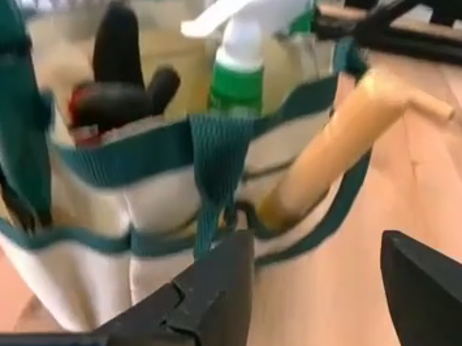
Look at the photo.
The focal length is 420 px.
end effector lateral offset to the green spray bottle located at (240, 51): 3.3 centimetres left.
